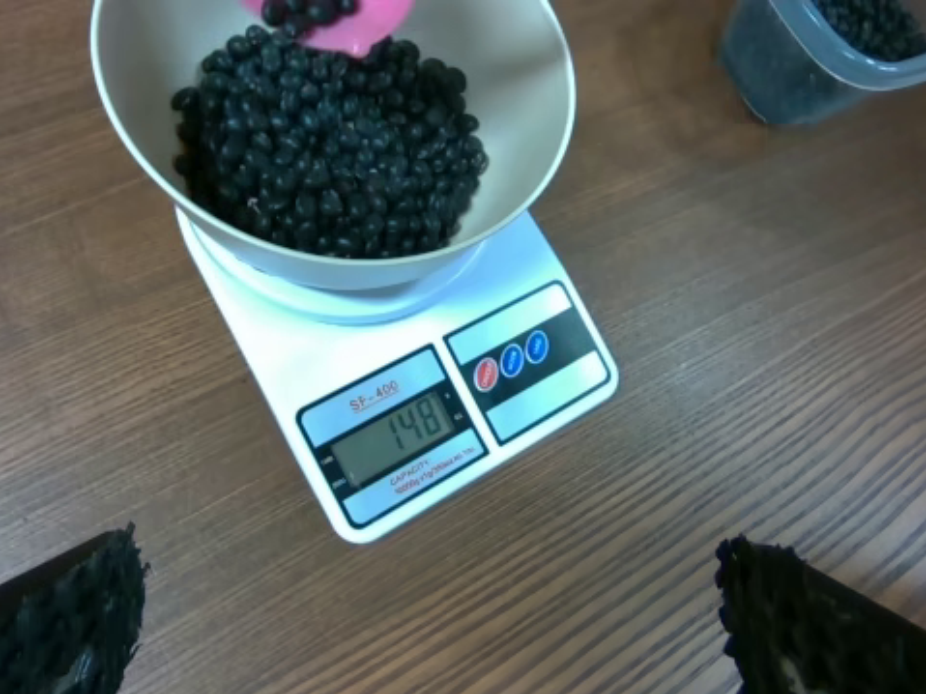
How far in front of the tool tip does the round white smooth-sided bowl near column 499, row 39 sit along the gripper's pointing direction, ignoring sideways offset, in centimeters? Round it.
Roughly 23 centimeters

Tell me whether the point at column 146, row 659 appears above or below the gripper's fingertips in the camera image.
Below

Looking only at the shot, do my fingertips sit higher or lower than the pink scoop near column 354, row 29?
Lower

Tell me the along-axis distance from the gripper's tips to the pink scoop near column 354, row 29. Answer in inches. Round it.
Roughly 6 inches

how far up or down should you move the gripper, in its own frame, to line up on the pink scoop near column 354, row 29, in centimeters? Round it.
8 centimeters up

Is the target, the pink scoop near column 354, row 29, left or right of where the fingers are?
Left

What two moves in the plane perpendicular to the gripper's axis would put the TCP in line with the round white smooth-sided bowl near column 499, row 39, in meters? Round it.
0.02 meters right, 0.07 meters up

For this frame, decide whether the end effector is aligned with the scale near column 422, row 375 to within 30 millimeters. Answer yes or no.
No

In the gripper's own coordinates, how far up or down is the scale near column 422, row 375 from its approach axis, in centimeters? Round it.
6 centimeters down

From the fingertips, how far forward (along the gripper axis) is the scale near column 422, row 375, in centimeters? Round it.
Roughly 17 centimeters

